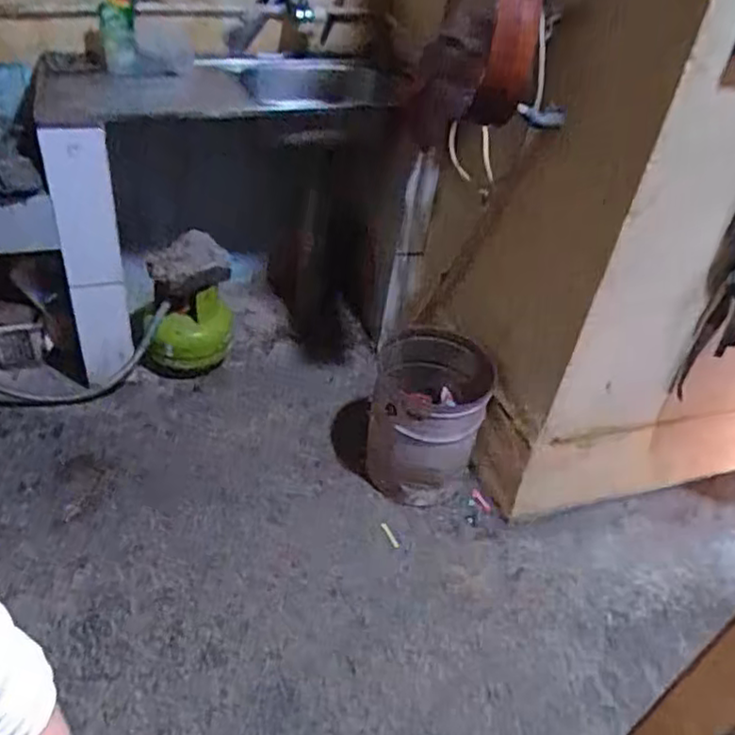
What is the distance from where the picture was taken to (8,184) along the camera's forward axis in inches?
66.62

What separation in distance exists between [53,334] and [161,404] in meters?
0.387

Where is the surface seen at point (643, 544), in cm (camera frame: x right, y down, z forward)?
(69.0, 44.2, 172.3)

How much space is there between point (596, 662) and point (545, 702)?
0.148m

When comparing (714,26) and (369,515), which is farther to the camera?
(369,515)

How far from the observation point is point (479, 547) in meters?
1.665

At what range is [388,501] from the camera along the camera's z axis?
1715 mm

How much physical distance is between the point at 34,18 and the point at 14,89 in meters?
0.224

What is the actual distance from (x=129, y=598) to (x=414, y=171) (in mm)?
1173

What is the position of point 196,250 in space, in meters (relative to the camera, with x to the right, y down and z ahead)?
(-0.462, -0.317, 1.856)

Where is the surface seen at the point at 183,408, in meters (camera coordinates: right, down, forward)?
(-0.510, 0.114, 1.906)

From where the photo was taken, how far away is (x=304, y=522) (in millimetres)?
1661

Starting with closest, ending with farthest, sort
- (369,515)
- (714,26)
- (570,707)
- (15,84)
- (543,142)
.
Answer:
(714,26), (570,707), (543,142), (369,515), (15,84)

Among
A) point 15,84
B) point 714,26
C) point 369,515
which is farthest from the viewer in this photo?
point 15,84

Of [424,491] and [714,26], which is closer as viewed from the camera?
[714,26]

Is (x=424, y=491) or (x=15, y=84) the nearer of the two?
(x=424, y=491)

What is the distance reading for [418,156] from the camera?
1642 mm

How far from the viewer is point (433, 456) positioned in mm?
1602

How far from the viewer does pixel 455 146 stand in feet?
5.421

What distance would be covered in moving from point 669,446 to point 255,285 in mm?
1358

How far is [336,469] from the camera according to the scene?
1752 millimetres

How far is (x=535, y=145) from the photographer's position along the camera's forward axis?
145.2cm

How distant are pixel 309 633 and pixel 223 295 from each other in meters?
1.146
